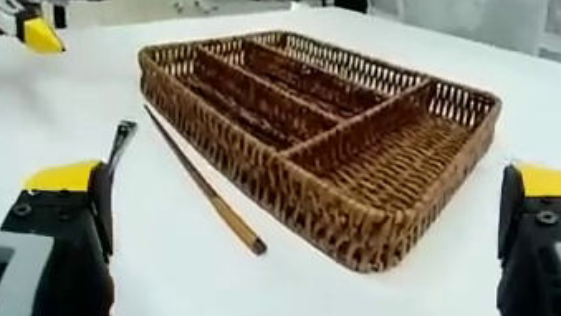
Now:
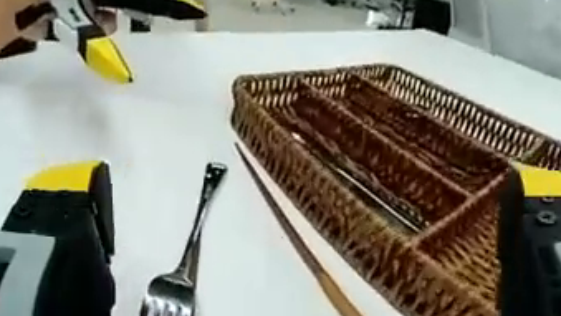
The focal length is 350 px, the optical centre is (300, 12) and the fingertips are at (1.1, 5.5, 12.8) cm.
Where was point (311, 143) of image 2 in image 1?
[212, 99]
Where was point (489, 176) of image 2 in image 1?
[367, 110]
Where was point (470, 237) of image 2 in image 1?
[356, 164]
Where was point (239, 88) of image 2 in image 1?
[144, 57]
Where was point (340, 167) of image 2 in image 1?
[235, 116]
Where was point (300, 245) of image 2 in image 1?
[197, 176]
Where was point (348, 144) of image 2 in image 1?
[241, 96]
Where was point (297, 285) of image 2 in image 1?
[194, 208]
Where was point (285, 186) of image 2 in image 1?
[185, 132]
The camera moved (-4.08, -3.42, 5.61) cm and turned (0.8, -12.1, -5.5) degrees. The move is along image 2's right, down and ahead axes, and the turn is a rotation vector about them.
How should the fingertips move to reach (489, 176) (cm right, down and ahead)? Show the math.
Match in image 1: (367, 110)
Lens distortion: too large to triangulate
Estimated depth: about 26.8 cm
Right of the camera: about 17.7 cm
Down from the camera: about 15.4 cm
From the fingertips = (right, down, depth) - fingertips = (17.7, 15.4, 26.8) - (1.1, 5.5, 12.8) = (16.6, 9.9, 14.0) cm
Would the fingertips close on that exact spot? no
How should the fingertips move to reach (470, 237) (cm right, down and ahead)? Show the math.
Match in image 1: (356, 164)
Lens distortion: too large to triangulate
Estimated depth: about 21.1 cm
Right of the camera: about 13.5 cm
Down from the camera: about 17.9 cm
From the fingertips = (right, down, depth) - fingertips = (13.5, 17.9, 21.1) - (1.1, 5.5, 12.8) = (12.4, 12.4, 8.3) cm
Would the fingertips close on that exact spot? no
